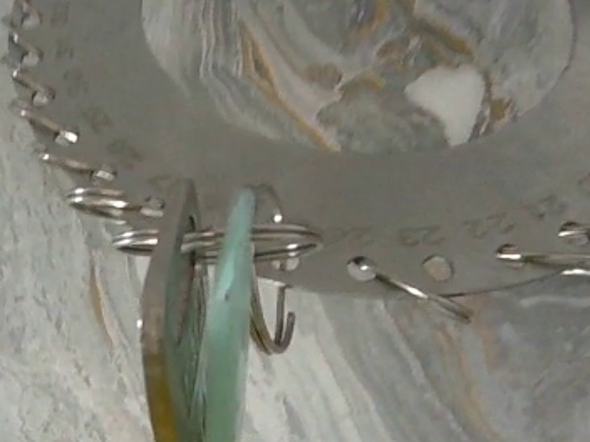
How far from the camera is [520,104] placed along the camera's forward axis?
0.584 ft

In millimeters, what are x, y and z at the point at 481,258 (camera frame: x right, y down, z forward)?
(28, 6, 105)

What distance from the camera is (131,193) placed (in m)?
0.104

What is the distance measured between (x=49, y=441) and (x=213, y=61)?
0.122m

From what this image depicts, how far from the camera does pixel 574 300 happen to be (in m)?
0.178

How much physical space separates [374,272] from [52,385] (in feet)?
0.423

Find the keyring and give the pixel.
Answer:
[344, 154]

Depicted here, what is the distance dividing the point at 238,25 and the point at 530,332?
0.372 feet

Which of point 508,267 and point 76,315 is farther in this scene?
point 76,315

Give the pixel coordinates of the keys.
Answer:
(173, 355)

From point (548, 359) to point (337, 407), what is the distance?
5.6cm

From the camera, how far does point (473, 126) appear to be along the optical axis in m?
0.179

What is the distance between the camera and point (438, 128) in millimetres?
180

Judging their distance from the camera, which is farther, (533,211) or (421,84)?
(421,84)

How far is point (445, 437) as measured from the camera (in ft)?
0.591

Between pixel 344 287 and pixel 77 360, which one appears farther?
pixel 77 360

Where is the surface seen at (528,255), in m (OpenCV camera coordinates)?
(0.036, 0.005, 0.107)

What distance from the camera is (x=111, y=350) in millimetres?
186

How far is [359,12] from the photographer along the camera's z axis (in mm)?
181
